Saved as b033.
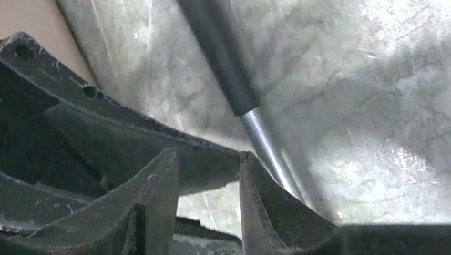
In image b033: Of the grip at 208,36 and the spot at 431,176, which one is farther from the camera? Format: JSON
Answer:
{"answer": "grip at 208,36"}
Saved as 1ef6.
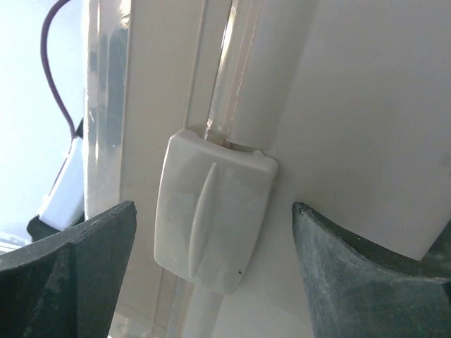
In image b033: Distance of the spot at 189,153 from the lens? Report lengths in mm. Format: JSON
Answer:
{"answer_mm": 174}
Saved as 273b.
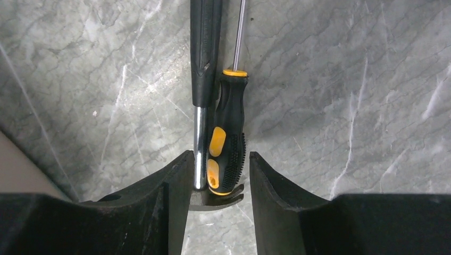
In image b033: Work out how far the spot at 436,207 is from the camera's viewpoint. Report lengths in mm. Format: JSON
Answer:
{"answer_mm": 128}
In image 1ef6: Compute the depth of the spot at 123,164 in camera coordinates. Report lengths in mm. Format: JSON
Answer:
{"answer_mm": 163}
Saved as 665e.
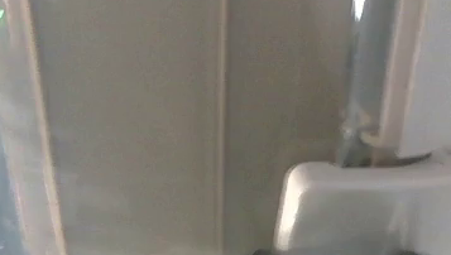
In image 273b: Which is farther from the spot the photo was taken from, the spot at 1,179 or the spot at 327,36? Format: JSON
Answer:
{"answer": "spot at 1,179"}
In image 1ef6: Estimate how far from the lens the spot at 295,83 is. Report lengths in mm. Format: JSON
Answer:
{"answer_mm": 123}
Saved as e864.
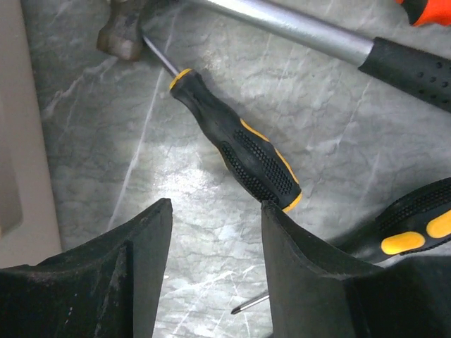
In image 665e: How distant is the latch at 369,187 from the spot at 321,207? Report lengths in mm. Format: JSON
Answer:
{"answer_mm": 11}
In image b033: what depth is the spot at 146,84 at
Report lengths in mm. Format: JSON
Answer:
{"answer_mm": 252}
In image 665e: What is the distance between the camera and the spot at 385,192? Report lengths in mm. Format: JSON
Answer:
{"answer_mm": 114}
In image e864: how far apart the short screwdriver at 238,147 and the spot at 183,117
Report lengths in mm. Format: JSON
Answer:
{"answer_mm": 41}
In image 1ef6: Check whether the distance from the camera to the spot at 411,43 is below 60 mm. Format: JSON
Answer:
{"answer": false}
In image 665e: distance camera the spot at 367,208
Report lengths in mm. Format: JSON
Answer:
{"answer_mm": 115}
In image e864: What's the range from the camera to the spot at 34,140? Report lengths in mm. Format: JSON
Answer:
{"answer_mm": 179}
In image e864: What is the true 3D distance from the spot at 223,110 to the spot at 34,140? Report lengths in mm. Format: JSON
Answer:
{"answer_mm": 117}
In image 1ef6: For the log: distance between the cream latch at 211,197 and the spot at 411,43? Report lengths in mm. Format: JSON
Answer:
{"answer_mm": 95}
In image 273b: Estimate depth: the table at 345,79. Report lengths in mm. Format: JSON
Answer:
{"answer_mm": 142}
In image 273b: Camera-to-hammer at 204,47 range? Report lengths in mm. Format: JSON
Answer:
{"answer_mm": 132}
